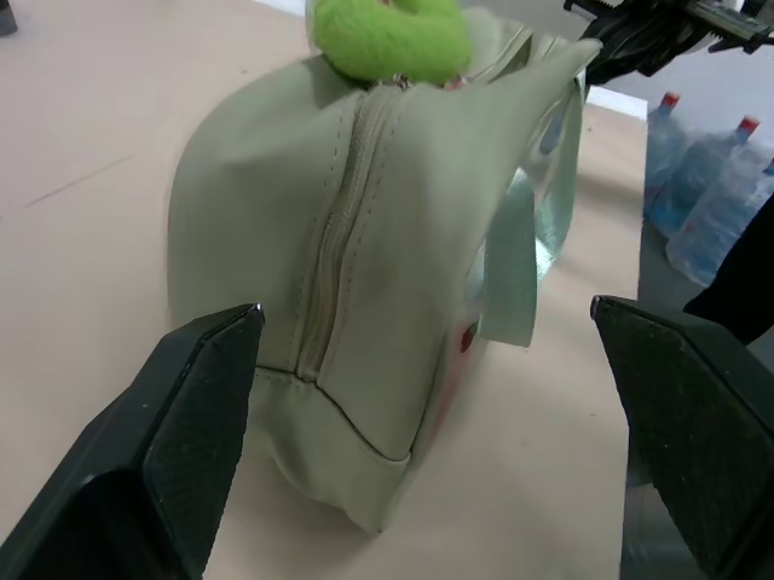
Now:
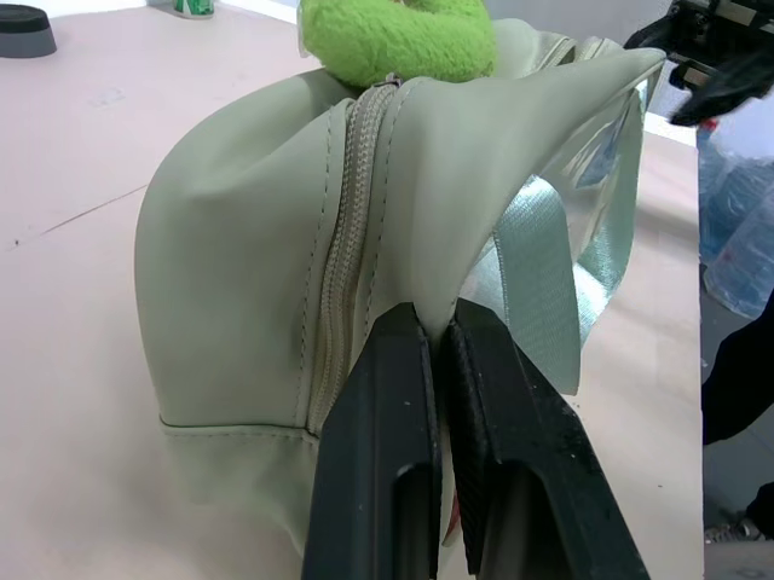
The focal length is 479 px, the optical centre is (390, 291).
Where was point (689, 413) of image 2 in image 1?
hidden
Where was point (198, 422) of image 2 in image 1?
hidden
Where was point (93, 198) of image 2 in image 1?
[71, 175]
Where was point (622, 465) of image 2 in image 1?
[560, 399]
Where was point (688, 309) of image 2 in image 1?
[629, 268]
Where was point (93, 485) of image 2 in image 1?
hidden
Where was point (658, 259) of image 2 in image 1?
[604, 224]
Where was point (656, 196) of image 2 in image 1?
[606, 167]
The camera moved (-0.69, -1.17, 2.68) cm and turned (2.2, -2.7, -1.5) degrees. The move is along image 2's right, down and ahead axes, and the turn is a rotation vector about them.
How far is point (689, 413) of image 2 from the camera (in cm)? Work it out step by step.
In image 1: hidden, so can't triangulate
Estimated depth ≈ 25.4 cm
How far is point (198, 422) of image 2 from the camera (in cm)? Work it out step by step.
In image 1: hidden, so can't triangulate
Estimated depth ≈ 12.0 cm
